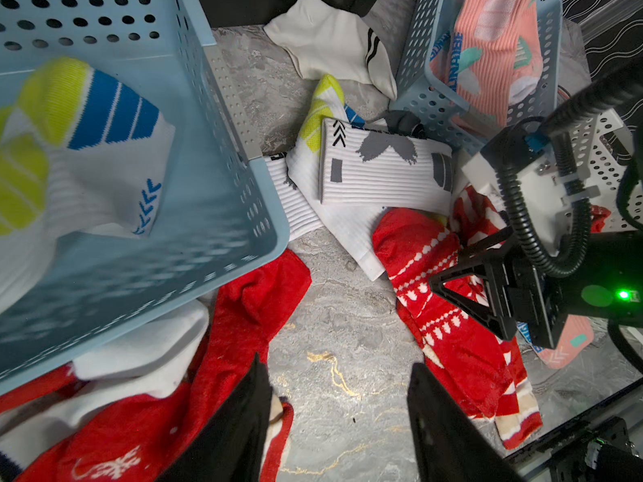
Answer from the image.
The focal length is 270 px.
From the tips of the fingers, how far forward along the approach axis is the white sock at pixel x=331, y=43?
~313 mm
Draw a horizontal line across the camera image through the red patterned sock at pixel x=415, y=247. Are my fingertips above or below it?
Below
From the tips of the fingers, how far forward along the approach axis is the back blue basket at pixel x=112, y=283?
~107 mm
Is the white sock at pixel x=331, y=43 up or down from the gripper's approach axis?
Up
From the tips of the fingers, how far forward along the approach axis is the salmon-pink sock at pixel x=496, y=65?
~342 mm
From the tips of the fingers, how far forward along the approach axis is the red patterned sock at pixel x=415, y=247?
~174 mm
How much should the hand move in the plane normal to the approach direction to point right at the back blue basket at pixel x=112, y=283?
177 mm left, 45 mm down
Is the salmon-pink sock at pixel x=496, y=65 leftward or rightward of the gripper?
Right
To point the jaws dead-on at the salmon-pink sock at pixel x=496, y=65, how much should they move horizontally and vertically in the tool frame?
204 mm right, 102 mm up
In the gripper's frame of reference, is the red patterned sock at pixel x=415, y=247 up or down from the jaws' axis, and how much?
55 mm down
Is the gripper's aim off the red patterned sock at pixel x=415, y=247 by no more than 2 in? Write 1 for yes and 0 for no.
0
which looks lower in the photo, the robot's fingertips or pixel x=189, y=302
The robot's fingertips
